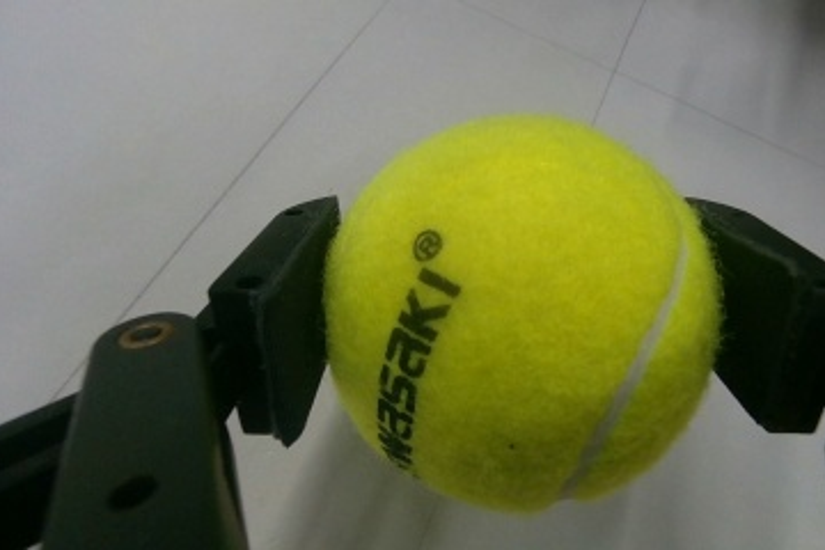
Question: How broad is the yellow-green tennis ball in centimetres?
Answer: 6 centimetres

